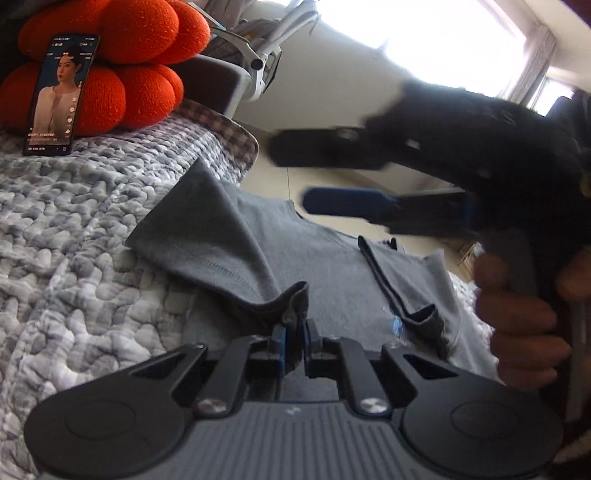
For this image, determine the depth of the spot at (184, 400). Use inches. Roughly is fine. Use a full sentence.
In camera coordinates, the spot at (184, 400) has a depth of 3 in.
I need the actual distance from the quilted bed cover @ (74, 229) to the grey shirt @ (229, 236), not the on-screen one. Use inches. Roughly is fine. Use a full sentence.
In the real scene, the quilted bed cover @ (74, 229) and the grey shirt @ (229, 236) are separated by 5 in, point to point.
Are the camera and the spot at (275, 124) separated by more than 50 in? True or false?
True
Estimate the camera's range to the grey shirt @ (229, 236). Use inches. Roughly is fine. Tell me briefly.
The scene depth at the grey shirt @ (229, 236) is 7 in.
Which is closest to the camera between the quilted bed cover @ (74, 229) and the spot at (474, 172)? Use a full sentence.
Of the quilted bed cover @ (74, 229) and the spot at (474, 172), the lower depth value goes to the spot at (474, 172).
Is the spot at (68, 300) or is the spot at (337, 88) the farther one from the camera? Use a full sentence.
Between the spot at (337, 88) and the spot at (68, 300), the one that lies farther from the camera is the spot at (337, 88).
